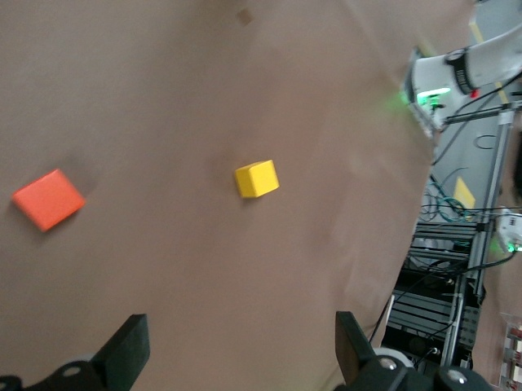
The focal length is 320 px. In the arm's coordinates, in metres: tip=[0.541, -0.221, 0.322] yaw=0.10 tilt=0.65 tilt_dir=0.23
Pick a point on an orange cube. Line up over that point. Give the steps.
Orange cube: pixel (47, 199)
Spot straight below the gripper: (109, 246)
Gap right in the image: about -0.071 m
Gap up in the image: about 0.065 m
Image right, in the arm's axes = (cos(yaw), sin(yaw)) = (cos(0.10), sin(0.10)) = (0.995, 0.100)
Image up, in the arm's axes = (-sin(yaw), cos(yaw)) = (-0.100, 0.995)
Move = gap right * image right + gap up * image up = -0.071 * (0.995, 0.100) + 0.065 * (-0.100, 0.995) = (-0.077, 0.058) m
Target = tip + move = (0.541, -0.221) + (-0.077, 0.058) = (0.464, -0.163) m
Length of the move = sqrt((-0.077)^2 + 0.058^2) = 0.096 m
Lined up to begin with (within 0.02 m)? 0.096 >= 0.02, so no
